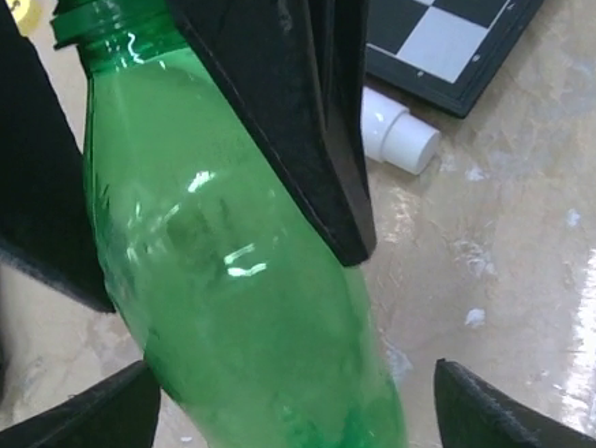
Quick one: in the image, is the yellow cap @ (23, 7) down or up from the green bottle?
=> up
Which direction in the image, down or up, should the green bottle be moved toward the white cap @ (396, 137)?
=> up
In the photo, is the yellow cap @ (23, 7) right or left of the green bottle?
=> left
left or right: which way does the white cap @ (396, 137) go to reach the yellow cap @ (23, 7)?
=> left
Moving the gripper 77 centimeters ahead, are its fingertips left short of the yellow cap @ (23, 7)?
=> nope
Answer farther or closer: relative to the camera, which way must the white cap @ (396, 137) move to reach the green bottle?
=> closer
